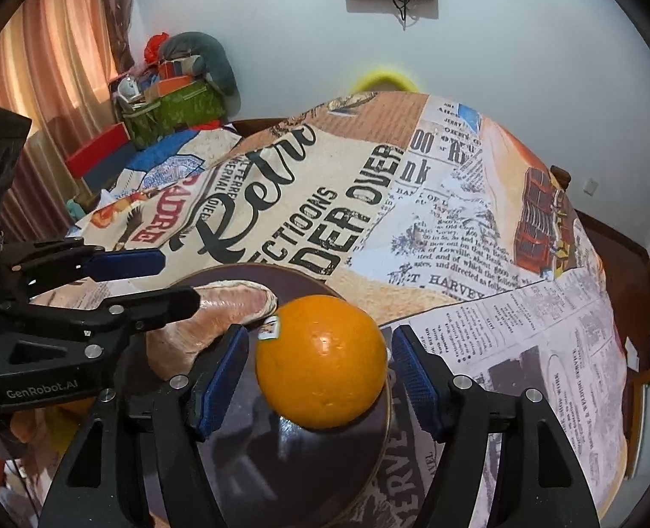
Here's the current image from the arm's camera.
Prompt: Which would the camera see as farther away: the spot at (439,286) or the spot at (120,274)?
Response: spot at (439,286)

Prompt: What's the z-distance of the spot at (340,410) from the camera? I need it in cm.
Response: 9.6

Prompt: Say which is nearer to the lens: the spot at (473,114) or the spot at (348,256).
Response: spot at (348,256)

